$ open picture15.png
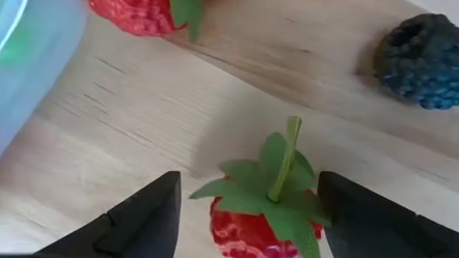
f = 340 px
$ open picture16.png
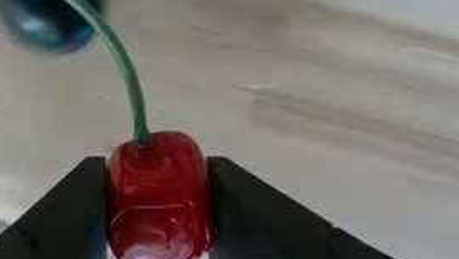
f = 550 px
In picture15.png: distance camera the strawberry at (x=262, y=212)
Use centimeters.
9.2 cm
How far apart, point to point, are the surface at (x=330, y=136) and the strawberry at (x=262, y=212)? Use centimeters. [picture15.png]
3.5 cm
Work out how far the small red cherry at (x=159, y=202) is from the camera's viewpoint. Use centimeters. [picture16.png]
9.1 cm
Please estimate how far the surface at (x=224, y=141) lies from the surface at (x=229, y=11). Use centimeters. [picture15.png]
4.1 cm
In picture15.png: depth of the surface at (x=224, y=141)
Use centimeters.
11.1 cm
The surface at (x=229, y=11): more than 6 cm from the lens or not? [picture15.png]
yes
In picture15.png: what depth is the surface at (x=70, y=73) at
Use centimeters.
11.3 cm
